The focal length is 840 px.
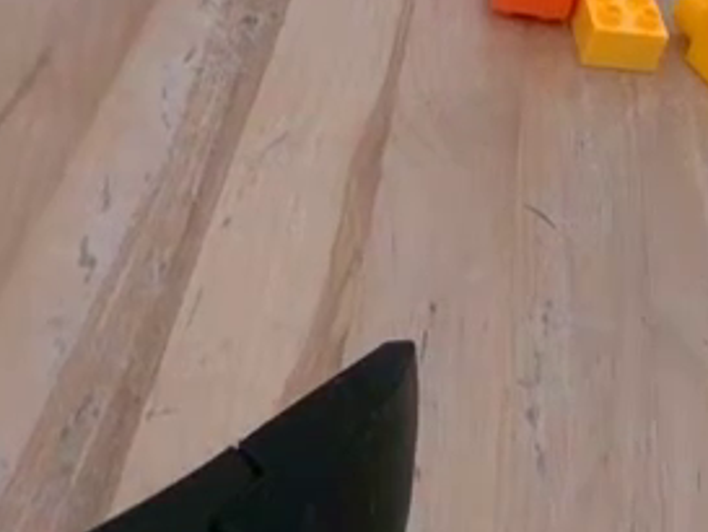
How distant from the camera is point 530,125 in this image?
30.5 centimetres

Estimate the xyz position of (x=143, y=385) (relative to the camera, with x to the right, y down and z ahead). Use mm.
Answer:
(-54, 31, 234)

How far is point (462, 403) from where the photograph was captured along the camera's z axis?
9.36 inches

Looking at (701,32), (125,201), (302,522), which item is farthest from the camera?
(701,32)

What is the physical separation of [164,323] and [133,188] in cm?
5.0

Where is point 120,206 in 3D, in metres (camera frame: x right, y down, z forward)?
(-0.068, -0.018, 0.267)

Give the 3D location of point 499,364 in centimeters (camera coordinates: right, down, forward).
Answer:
(4.3, 2.9, 24.6)

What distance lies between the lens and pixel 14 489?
0.217 meters

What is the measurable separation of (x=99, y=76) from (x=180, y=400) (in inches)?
4.95

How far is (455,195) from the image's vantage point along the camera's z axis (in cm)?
28.2

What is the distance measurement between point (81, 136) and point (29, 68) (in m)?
0.036

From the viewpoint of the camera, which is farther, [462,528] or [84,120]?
[84,120]

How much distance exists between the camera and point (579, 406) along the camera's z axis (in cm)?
24.0

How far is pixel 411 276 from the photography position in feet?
0.858

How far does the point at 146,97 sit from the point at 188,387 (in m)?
0.110

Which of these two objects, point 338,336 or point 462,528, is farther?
point 338,336

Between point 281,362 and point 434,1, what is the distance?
0.581 feet

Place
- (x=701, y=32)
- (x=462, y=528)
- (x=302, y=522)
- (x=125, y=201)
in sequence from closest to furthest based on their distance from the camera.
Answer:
(x=302, y=522)
(x=462, y=528)
(x=125, y=201)
(x=701, y=32)

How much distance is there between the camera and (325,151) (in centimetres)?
28.8

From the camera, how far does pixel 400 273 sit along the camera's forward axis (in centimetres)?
26.2

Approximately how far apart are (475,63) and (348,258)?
0.354 feet

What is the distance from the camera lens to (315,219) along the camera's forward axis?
0.889ft

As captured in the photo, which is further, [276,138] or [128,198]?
[276,138]
